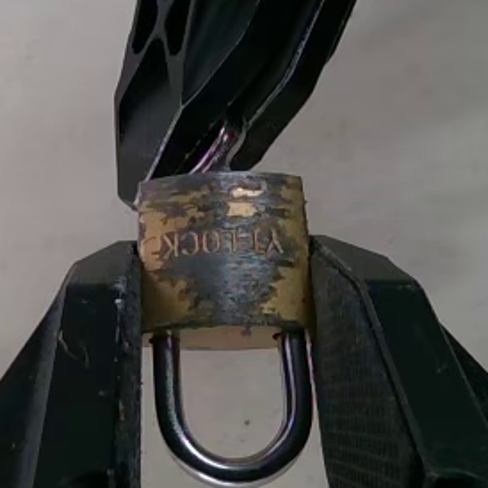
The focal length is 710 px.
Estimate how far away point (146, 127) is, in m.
0.109
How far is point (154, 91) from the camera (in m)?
0.110
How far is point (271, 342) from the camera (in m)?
0.099
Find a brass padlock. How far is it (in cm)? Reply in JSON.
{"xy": [221, 235], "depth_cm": 9.1}
